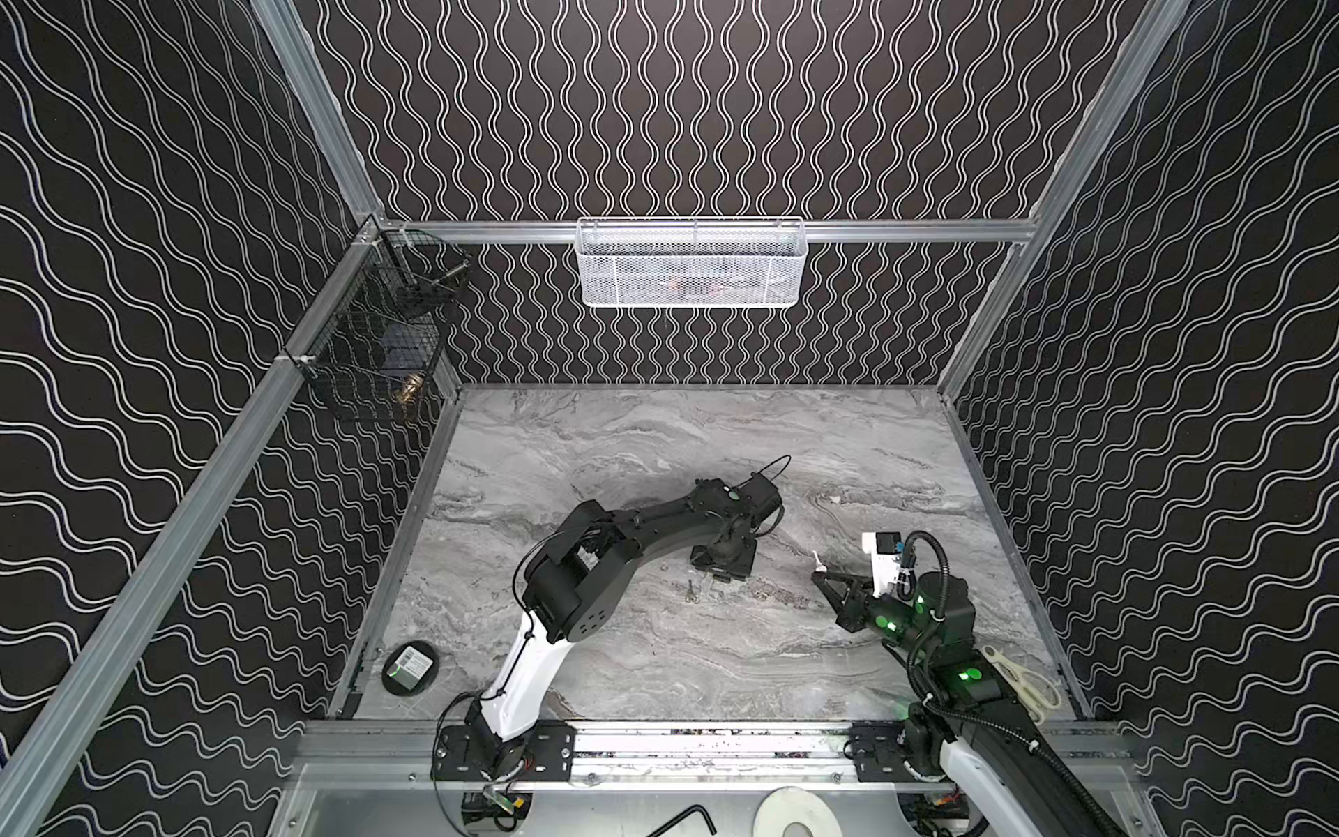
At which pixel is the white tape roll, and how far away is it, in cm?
(784, 805), 71.1 cm
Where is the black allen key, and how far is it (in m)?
(697, 807), 0.714 m
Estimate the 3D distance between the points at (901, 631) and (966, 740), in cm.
13.5
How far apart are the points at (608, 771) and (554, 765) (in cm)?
7.8
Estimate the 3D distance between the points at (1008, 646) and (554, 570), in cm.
77.0
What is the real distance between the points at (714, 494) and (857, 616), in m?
0.260
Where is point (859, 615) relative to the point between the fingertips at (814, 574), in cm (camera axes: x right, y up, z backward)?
3.7, -3.3, 9.4
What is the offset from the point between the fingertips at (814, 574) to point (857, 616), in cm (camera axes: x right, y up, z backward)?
3.3, -3.3, 9.8
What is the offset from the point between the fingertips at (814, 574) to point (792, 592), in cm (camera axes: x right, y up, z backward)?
-1.0, -5.9, -10.6
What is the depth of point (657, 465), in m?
1.092
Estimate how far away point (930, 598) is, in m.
0.633
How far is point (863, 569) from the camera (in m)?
0.945
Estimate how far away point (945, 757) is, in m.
0.639
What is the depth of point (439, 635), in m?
0.872
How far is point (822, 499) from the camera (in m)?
1.039
